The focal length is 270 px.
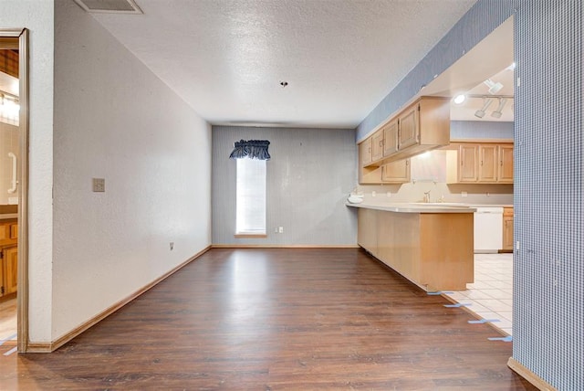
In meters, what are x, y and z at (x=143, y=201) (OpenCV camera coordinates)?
(-1.67, 0.07, 3.08)

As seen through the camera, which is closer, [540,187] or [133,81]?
[540,187]

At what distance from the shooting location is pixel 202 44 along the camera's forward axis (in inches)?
103

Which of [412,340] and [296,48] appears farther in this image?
[296,48]

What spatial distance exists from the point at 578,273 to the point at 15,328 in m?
3.85

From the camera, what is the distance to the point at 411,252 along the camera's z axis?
3.32 meters

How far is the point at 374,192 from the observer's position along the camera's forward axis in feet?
19.5

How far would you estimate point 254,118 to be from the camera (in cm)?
521

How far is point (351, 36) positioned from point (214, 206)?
172 inches

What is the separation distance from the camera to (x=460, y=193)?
5852 millimetres

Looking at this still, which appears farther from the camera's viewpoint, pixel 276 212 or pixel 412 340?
pixel 276 212

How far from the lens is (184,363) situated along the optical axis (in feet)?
5.87

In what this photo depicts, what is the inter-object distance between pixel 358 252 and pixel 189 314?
3.71 metres

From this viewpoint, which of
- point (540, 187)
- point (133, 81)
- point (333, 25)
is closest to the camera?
point (540, 187)

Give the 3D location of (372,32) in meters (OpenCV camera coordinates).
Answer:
(0.71, -1.44, 2.41)

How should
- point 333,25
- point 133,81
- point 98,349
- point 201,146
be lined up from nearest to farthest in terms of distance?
point 98,349 → point 333,25 → point 133,81 → point 201,146

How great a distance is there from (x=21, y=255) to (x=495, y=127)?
7.18 m

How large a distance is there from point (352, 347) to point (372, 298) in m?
1.06

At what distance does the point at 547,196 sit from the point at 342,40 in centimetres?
200

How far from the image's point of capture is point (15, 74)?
2.85 m

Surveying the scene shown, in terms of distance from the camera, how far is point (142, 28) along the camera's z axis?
2.40m

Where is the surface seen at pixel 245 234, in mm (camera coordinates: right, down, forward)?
(-990, 833, 5879)

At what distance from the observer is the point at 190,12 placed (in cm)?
216
